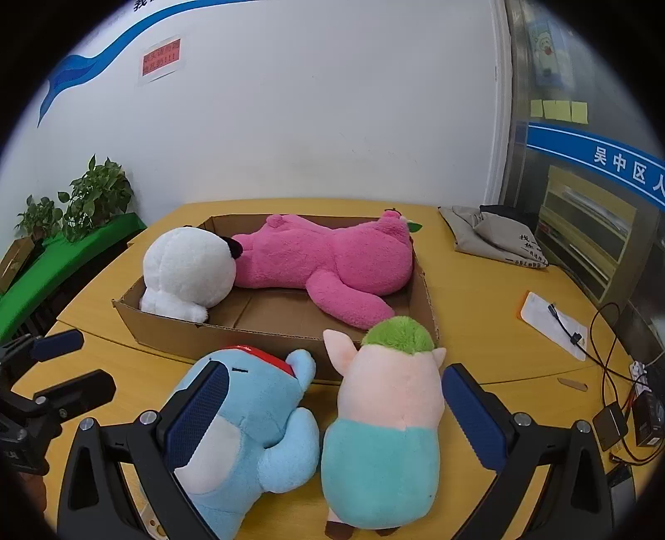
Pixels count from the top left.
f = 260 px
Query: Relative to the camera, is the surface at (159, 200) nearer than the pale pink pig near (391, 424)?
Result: No.
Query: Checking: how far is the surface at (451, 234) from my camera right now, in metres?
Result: 0.691 metres.
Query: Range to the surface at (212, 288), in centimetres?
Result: 33.4 centimetres.
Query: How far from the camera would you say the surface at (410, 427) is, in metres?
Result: 0.156 metres.
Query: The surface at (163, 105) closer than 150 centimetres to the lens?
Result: Yes.
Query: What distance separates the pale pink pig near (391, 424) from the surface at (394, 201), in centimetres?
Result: 89.2 centimetres.
